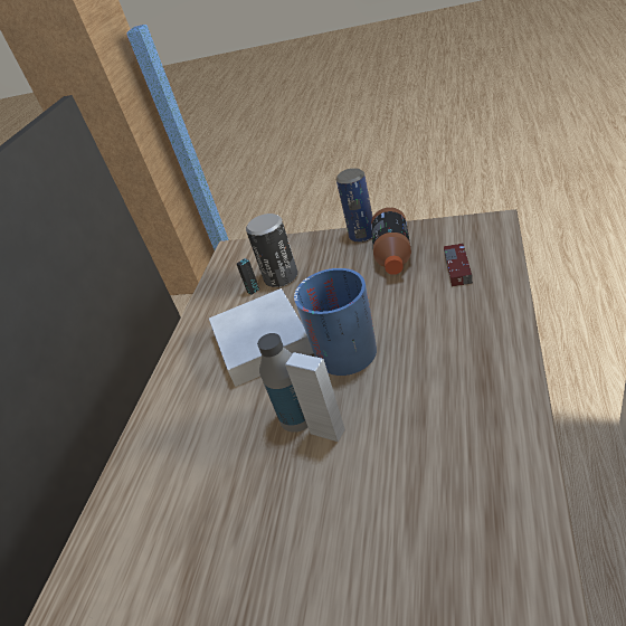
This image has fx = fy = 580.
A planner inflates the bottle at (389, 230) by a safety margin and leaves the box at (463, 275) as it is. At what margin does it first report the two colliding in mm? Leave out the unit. 57
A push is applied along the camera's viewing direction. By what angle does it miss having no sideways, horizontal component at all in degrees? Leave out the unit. 52
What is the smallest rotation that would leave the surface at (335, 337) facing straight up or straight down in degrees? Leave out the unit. 88
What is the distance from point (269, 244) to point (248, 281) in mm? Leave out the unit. 88
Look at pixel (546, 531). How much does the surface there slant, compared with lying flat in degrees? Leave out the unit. 0
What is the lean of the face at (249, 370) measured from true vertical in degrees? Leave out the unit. 0
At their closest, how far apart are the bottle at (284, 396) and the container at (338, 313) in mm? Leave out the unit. 59
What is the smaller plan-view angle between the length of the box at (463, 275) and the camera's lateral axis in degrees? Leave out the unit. 87
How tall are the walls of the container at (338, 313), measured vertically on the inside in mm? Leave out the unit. 122
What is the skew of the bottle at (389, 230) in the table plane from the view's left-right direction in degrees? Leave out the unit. 88
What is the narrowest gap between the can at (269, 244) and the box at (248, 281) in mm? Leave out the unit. 14
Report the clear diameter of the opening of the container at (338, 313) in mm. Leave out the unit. 93
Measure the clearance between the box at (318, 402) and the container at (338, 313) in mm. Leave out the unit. 84
